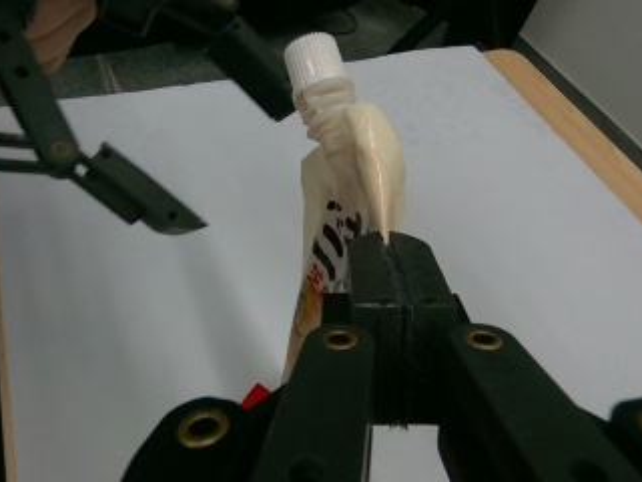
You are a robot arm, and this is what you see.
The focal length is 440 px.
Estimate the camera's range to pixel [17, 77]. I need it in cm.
13 cm
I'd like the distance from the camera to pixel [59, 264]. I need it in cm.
30 cm
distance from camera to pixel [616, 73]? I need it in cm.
129 cm
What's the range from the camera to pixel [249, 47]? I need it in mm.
176 mm
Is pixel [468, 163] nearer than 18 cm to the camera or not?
no
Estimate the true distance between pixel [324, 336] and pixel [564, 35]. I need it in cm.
170 cm
